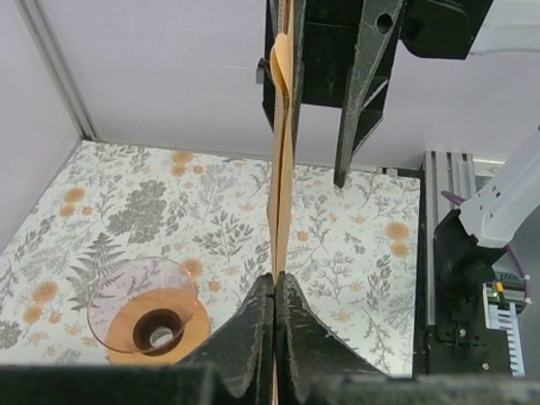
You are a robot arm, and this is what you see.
How far from the camera would you say the spot at column 315, row 196 is?
Roughly 34.0 inches
Tell me the distance from the viewpoint to the spot at column 236, row 21.
Roughly 31.6 inches
Need depth of the spot at column 43, row 165 from the camera.
Roughly 36.6 inches
The spot at column 483, row 170 or the spot at column 486, row 297, which one's closer?
The spot at column 486, row 297
Is the spot at column 246, row 328 out past 3 inches from the camera? Write 1 for yes and 0 for no.
1
How far into the scene is the spot at column 254, row 1, counting from the camera?
Roughly 30.3 inches
Please give distance of the spot at column 236, row 21 from the spot at column 315, row 196.
Roughly 13.0 inches
